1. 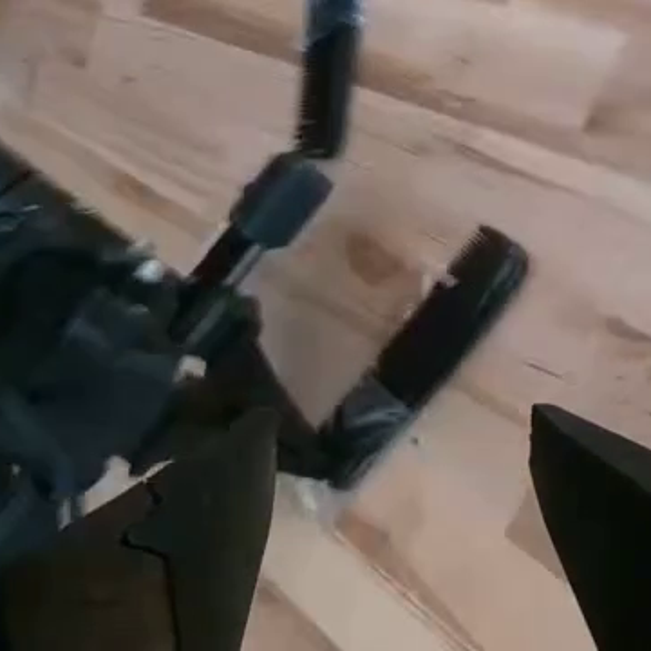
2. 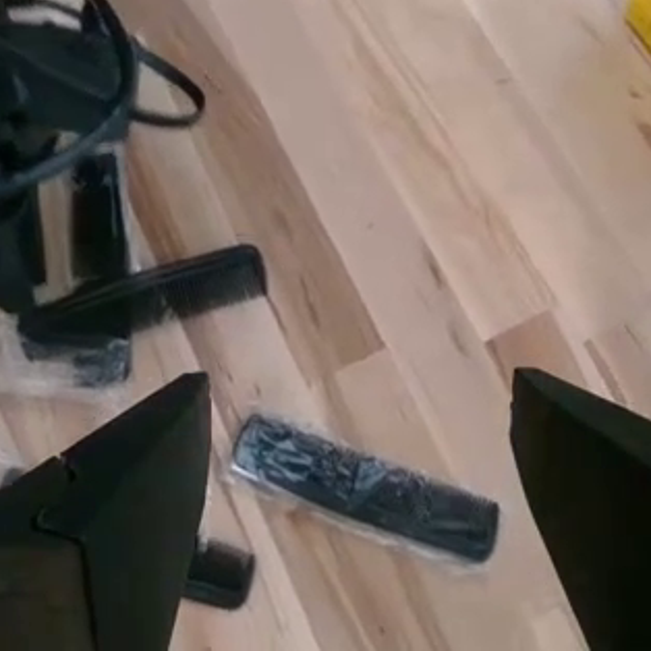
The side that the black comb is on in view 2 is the left.
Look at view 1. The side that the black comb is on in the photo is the right.
